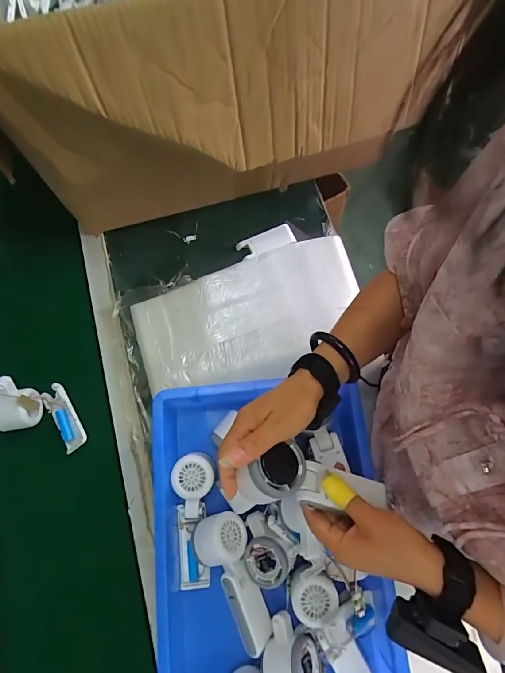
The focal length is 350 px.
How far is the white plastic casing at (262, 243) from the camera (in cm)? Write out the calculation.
Edge pixels: (236, 250), (291, 229)
True size ≈ 10.6 cm
Apparent size = √((291 − 236)² + (250 − 229)²) = 59 px
Depth = focal length × true size ÷ apparent size = 350 × 10.6 ÷ 59 = 62.9 cm
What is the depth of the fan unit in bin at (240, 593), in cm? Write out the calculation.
Edge pixels: (213, 514), (252, 657)
True size ≈ 19.1 cm
Apparent size = √((252 − 213)² + (657 − 514)²) = 148 px
Depth = focal length × true size ÷ apparent size = 350 × 19.1 ÷ 148 = 45.2 cm
